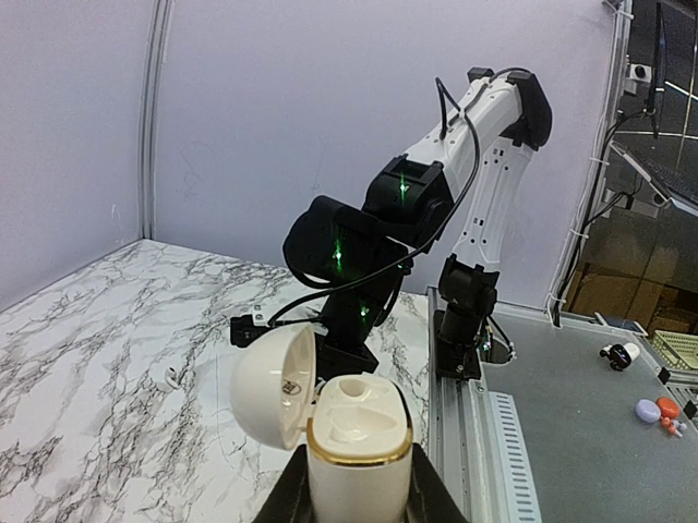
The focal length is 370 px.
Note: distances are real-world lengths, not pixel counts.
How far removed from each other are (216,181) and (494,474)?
2.590 feet

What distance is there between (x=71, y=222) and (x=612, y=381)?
43.07 inches

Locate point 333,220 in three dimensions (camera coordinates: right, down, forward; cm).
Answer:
(-1.8, -3.9, 29.9)

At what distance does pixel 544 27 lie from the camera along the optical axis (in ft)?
1.838

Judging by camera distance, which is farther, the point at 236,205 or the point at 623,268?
the point at 623,268

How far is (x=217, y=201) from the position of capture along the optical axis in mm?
815

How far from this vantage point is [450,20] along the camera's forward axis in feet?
1.952

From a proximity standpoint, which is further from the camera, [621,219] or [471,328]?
[621,219]

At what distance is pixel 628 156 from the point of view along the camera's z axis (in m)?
0.551

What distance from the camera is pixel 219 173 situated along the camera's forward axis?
79.2 centimetres

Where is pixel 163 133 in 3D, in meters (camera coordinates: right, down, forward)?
(-0.475, -0.334, 0.781)

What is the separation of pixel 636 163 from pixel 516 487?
59.8 centimetres

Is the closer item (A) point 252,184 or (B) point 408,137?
(B) point 408,137

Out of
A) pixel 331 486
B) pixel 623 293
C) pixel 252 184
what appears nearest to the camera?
pixel 331 486

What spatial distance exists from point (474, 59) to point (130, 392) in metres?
0.794

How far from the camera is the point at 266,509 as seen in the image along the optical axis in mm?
61

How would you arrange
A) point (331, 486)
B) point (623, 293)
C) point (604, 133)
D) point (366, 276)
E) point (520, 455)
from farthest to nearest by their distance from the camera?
point (623, 293) → point (604, 133) → point (520, 455) → point (366, 276) → point (331, 486)

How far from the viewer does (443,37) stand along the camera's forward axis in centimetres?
61.2

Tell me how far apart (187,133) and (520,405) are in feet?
2.869

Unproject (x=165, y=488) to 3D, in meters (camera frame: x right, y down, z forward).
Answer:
(-0.179, 0.206, 0.271)

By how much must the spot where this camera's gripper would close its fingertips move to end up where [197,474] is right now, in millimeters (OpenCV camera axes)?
(-154, 146, 203)

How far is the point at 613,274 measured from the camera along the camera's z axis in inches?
90.07

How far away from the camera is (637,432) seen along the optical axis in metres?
0.407

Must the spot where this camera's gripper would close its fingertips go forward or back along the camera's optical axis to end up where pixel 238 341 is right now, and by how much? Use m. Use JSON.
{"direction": "forward", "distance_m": 0.244}

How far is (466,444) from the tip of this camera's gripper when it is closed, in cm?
35.7

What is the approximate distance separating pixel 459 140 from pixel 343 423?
355 millimetres

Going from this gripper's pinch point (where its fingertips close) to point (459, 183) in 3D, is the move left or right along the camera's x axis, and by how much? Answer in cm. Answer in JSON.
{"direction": "right", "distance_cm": 10.9}
